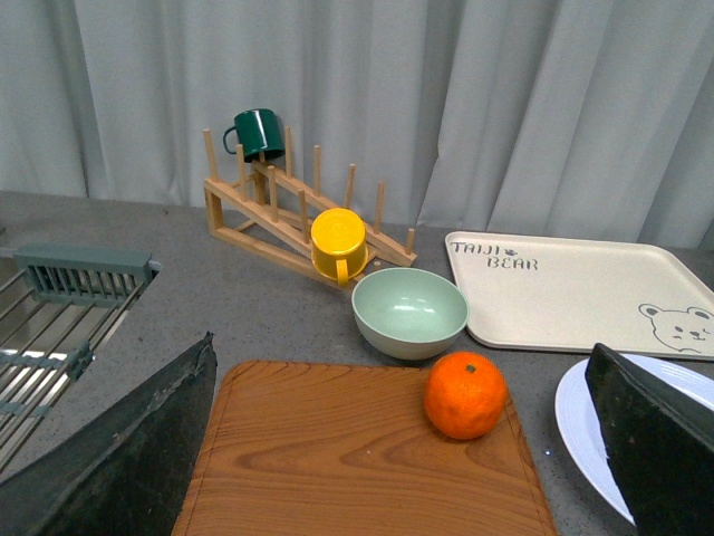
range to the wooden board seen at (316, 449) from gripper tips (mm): 335
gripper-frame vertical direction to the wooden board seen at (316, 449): down
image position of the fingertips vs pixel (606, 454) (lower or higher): higher
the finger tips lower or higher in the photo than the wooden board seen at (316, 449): higher
